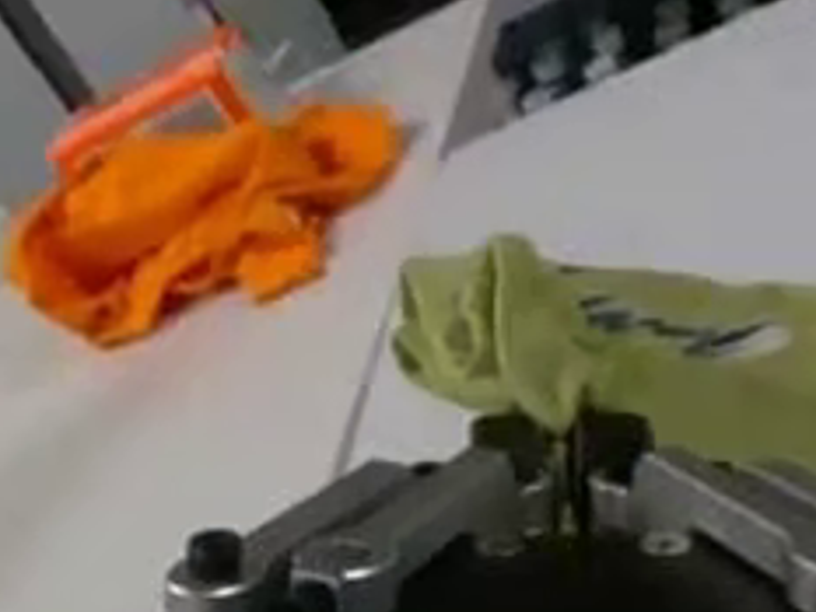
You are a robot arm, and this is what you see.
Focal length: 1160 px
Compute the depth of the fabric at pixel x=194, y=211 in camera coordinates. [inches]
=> Looks like 27.7 inches.
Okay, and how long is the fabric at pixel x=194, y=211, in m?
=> It's about 0.249 meters long.
